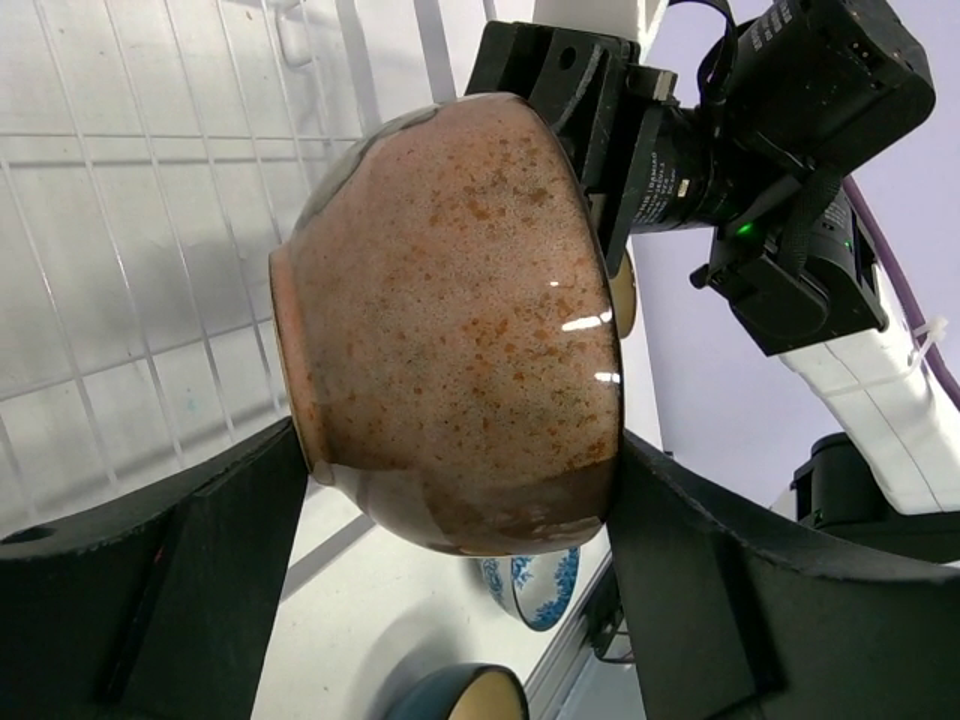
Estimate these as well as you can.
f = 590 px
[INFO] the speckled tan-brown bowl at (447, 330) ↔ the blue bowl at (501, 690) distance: 37 cm
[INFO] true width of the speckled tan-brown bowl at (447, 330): 7 cm
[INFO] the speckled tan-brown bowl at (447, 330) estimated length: 10 cm
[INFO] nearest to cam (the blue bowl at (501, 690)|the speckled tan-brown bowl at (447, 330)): the speckled tan-brown bowl
